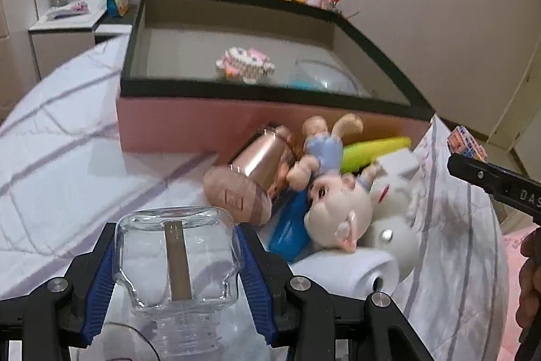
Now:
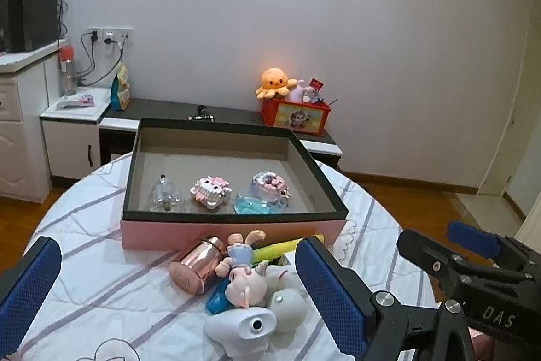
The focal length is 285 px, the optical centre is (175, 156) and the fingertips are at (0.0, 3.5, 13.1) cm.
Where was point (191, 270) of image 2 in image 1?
[249, 179]
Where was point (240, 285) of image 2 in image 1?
[340, 208]
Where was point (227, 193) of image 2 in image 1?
[269, 71]
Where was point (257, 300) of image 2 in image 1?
[358, 238]
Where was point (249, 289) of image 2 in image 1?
[355, 215]
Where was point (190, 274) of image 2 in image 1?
[244, 188]
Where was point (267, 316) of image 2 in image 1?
[389, 268]
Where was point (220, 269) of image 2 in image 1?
[297, 177]
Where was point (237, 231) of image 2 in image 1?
[314, 114]
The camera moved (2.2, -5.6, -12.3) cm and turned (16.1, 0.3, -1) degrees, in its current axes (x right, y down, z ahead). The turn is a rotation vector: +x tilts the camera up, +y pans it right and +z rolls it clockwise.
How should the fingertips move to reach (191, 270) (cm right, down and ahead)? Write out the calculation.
In image 1: (249, 179)
Lens distortion: small
Corrected for the turn = (249, 179) rotated by (-16.1, -0.3, 1) degrees = (251, 265)
Shift in x = 251 - 191 = 60 px
Pixels from centre = 251 - 175 = 76 px
Depth = (focal length * move right - pixels from centre * move ahead) / shift = (285 * 2.2 - 76 * (-12.3)) / 60 = (627 - (-934.8)) / 60 = 1561.8 / 60 = 26.0 cm
Right of the camera: about 1.5 cm
Down from the camera: about 11.0 cm
From the fingertips = (right, down, depth) - fingertips = (1.5, 11.0, 26.0) - (0.0, 3.5, 13.1) = (1.5, 7.5, 12.9) cm
Would closing now pinch that exact spot? no
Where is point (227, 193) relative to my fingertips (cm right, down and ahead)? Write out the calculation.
In image 1: (269, 71)
Lens distortion: too large to triangulate
Depth: about 38.7 cm
Right of the camera = (x - centre x) * depth / focal length = (227 - 175) * 38.7 / 285 = 7.1 cm
Down from the camera = (y - centre y) * depth / focal length = (193 - 156) * 38.7 / 285 = 5.0 cm
From the fingertips = (right, down, depth) - fingertips = (7.1, 5.0, 38.7) - (0.0, 3.5, 13.1) = (7.1, 1.5, 25.6) cm
Would closing now pinch that exact spot? no
